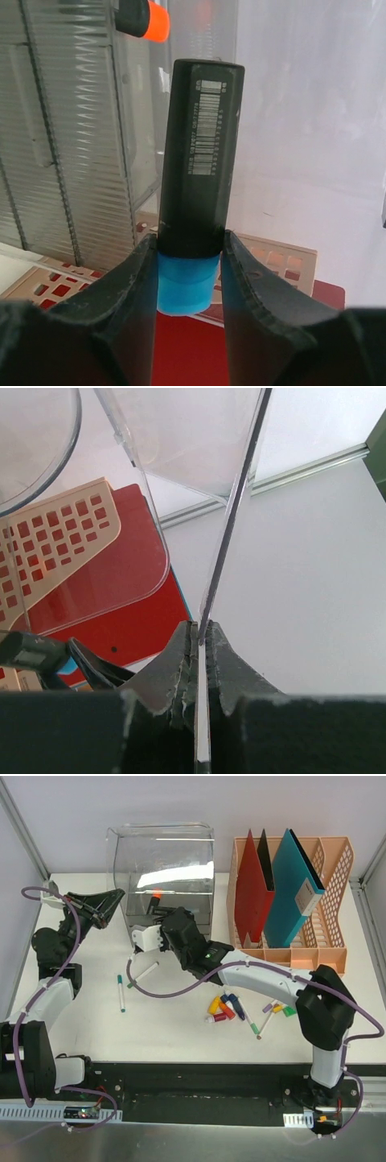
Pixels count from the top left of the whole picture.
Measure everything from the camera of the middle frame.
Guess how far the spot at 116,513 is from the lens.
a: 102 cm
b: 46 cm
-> b
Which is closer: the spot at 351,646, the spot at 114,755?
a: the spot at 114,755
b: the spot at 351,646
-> a
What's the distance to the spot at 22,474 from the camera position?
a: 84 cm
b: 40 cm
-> b
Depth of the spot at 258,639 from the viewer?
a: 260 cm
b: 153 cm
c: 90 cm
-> c
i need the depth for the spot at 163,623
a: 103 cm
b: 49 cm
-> b
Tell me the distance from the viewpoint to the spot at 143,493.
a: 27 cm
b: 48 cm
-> b
